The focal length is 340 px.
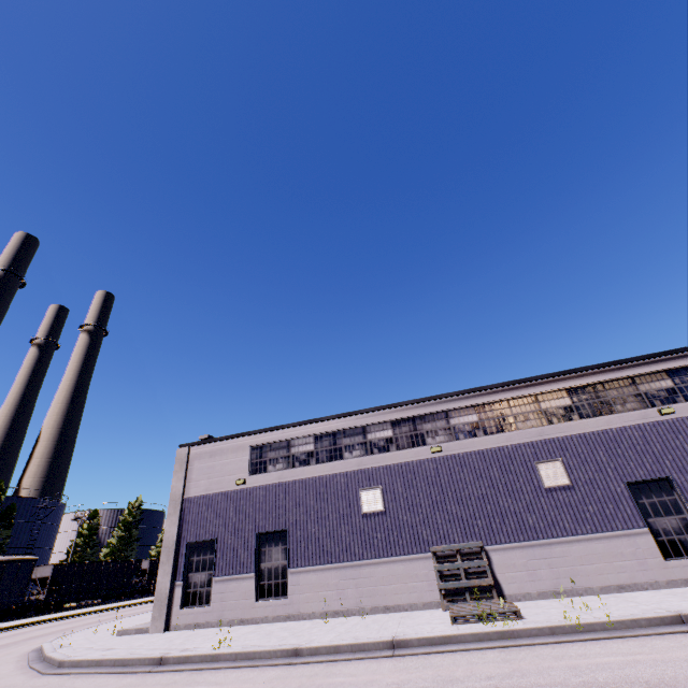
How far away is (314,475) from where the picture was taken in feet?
52.5

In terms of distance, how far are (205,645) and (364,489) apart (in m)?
7.45

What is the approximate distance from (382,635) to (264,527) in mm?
7562

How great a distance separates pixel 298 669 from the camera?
839 centimetres

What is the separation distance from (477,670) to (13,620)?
44.7 m

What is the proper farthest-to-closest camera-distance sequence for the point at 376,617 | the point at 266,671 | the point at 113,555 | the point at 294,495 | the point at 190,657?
the point at 113,555 → the point at 294,495 → the point at 376,617 → the point at 190,657 → the point at 266,671

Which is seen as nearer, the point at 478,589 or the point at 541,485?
the point at 478,589

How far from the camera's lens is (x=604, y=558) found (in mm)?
11953

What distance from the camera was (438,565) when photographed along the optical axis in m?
12.8

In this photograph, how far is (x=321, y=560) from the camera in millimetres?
14211

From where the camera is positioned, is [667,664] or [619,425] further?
[619,425]

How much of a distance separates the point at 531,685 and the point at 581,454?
996cm

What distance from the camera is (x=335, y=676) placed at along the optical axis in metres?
7.55

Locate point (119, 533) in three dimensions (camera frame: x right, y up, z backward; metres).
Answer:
(-36.49, -30.89, -56.00)

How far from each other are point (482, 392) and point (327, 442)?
25.1 feet

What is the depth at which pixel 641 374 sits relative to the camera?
47.7 feet

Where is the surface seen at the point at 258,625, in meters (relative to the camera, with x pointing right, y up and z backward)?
(-3.35, -11.03, -13.50)

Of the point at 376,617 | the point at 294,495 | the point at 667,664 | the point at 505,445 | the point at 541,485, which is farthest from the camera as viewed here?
the point at 294,495

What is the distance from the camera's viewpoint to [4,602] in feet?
101

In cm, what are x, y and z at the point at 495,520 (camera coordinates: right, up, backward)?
(585, -684, -1331)

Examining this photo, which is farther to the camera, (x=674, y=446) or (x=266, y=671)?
(x=674, y=446)

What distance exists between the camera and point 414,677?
6.95 metres

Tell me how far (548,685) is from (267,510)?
1229 cm
